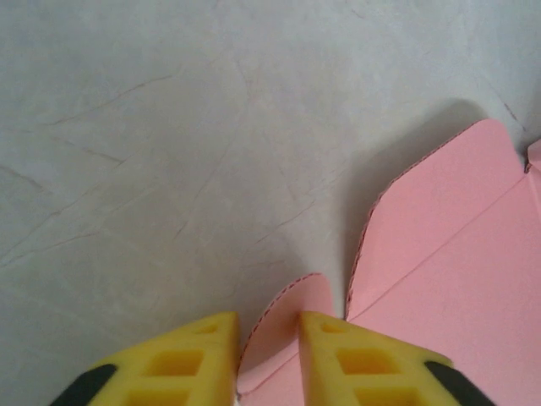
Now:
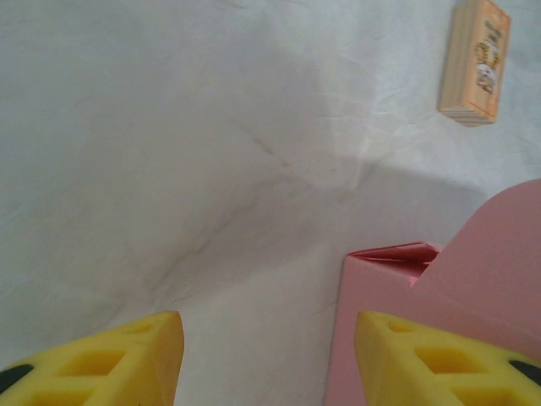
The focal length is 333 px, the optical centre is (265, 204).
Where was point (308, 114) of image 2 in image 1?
out of view
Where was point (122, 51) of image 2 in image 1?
[418, 17]
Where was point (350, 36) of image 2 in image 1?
out of view
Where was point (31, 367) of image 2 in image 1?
on the gripper
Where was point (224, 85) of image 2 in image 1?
[486, 50]
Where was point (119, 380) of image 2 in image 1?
on the gripper
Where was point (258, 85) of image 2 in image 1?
[511, 50]
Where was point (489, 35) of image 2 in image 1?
out of view
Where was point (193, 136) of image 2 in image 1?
[461, 101]
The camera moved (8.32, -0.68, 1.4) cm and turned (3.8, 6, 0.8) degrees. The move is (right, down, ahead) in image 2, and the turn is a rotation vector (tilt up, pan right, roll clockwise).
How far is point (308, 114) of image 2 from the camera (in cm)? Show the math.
Match in image 1: out of view, so can't triangulate
Depth ≈ 13.7 cm
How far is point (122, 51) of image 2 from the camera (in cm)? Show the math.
Match in image 1: (418, 17)
Lens distortion: small
Without the rotation = (418, 17) rotated by (-3.8, -6, -0.8) degrees = (371, 50)
Disparity in x = 371 − 122 = 249 px
Pixels from centre = 371 − 265 = 106 px
Depth = (focal length × move right − pixels from centre × move ahead) ÷ disparity = (333 × 8.32 − 106 × 1.4) ÷ 249 = (2770.56 − 148.4) ÷ 249 = 2622.16 ÷ 249 = 10.5 cm
